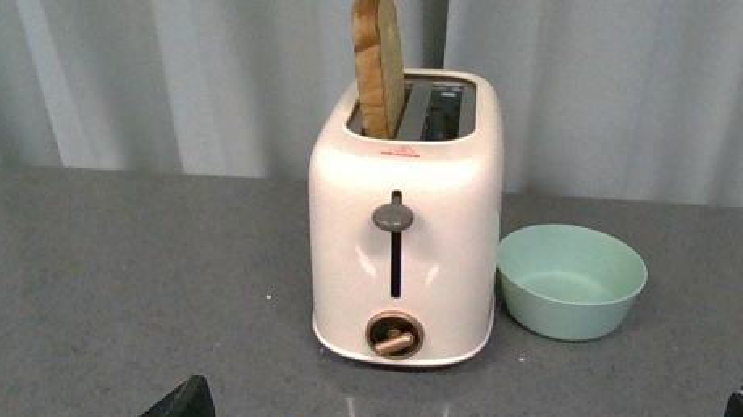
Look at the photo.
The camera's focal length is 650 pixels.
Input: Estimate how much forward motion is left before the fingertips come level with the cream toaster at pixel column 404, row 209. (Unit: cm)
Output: ~26.3 cm.
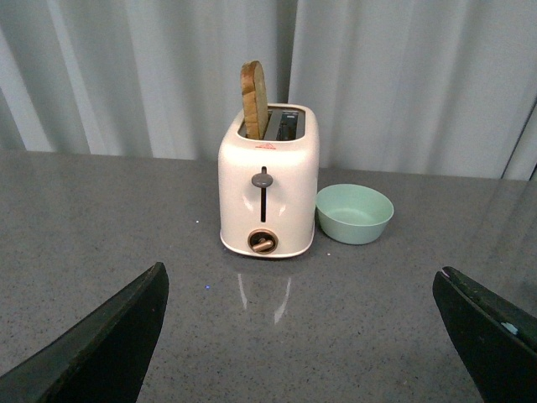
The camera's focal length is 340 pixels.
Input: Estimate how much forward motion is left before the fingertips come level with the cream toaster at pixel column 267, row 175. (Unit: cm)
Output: ~26.3 cm.
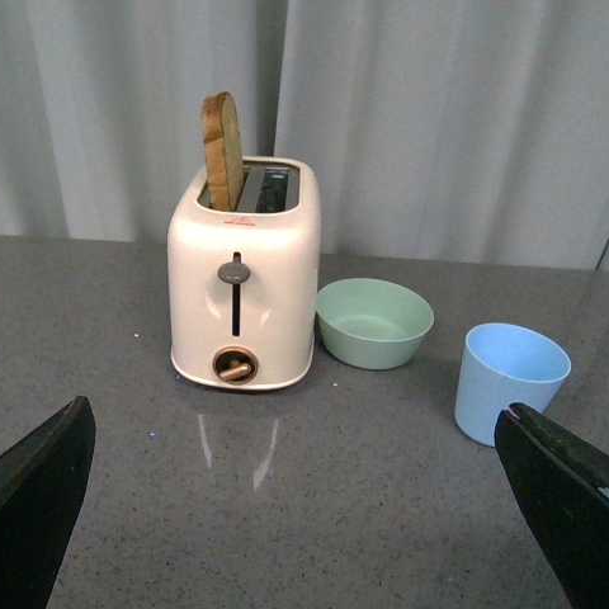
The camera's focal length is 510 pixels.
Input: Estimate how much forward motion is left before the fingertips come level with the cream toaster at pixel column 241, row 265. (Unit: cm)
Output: ~26.1 cm.
